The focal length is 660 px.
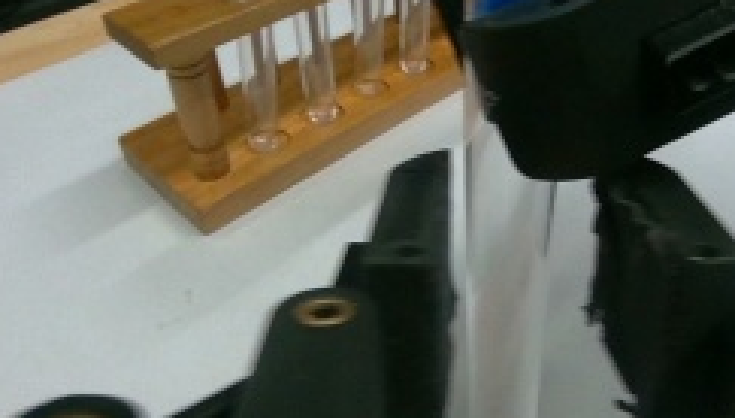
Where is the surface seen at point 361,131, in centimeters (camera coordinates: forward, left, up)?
(31.3, 0.2, 3.6)

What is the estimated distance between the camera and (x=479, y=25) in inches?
2.75

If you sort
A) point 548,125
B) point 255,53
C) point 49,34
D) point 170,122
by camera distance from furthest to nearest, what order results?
point 49,34 → point 170,122 → point 255,53 → point 548,125

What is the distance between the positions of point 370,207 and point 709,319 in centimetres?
21.8

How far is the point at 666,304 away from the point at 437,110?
0.27 meters

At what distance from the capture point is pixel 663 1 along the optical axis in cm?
6.2

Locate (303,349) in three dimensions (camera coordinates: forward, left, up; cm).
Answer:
(6.8, 0.6, -1.4)

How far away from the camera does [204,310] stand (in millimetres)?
253

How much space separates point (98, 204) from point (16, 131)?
3.03 inches

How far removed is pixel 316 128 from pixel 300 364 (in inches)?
9.72

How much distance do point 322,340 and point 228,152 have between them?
9.28 inches

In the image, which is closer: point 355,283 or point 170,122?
point 355,283

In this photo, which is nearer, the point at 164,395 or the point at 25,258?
the point at 164,395

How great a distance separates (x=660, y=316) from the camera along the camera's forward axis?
7.4 cm

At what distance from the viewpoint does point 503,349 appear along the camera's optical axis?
106 mm

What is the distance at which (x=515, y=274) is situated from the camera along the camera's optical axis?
3.76 inches

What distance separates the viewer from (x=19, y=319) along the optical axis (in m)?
0.26

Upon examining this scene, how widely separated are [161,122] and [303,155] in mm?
71

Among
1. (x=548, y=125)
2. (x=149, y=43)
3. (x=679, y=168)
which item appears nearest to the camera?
(x=548, y=125)

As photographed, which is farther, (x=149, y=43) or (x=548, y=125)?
(x=149, y=43)

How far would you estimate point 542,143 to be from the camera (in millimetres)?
76

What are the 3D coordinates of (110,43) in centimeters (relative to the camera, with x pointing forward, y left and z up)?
(40.5, 14.7, 9.6)

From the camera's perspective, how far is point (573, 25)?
0.06 meters
